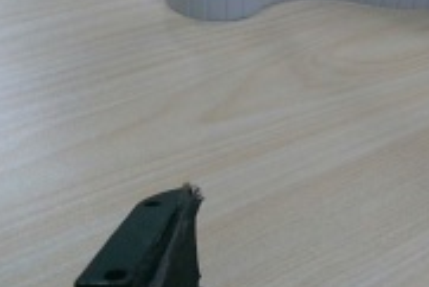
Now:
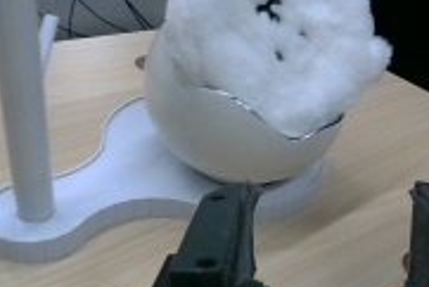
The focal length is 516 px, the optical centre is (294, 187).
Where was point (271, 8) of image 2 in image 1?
out of view
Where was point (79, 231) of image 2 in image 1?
out of view
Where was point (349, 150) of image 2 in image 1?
out of view
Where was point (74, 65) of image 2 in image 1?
out of view
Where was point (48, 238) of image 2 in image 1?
out of view
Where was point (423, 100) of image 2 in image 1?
out of view
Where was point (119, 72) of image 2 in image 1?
out of view
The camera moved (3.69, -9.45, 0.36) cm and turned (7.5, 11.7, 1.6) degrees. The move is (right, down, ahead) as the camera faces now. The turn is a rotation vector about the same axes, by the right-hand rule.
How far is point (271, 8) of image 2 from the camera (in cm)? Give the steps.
Same point in image 1: out of view, so can't triangulate
Depth by eye ~ 32.0 cm
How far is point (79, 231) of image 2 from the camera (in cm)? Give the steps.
Same point in image 1: out of view, so can't triangulate
Depth by eye ~ 29.1 cm
